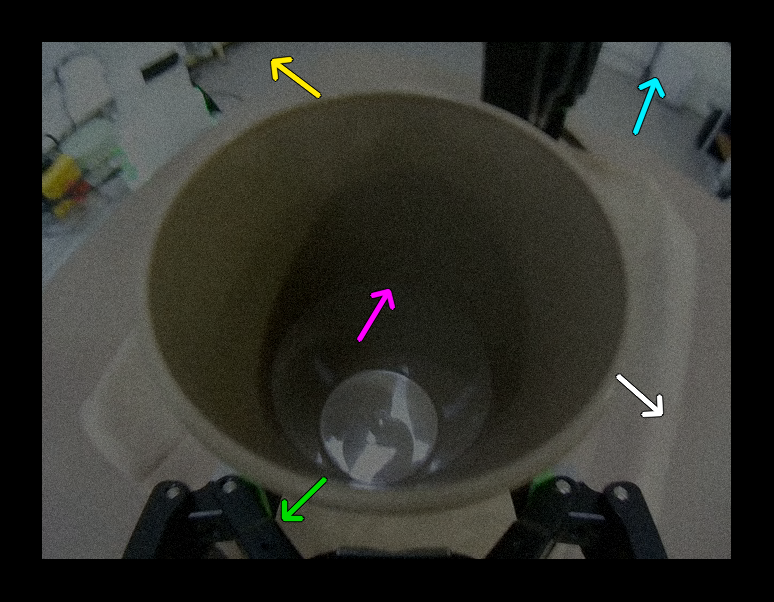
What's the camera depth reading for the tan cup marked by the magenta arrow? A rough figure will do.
Its depth is about 14 centimetres.

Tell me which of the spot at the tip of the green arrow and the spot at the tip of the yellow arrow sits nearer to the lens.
The spot at the tip of the green arrow is closest.

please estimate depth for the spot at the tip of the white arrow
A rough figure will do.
The depth is 21 centimetres.

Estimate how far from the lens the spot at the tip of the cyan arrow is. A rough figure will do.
It's about 228 centimetres away.

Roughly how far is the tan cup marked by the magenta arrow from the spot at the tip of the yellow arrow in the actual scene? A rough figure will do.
My estimate is 275 centimetres.

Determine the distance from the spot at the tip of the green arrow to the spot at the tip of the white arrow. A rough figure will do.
Roughly 24 centimetres.

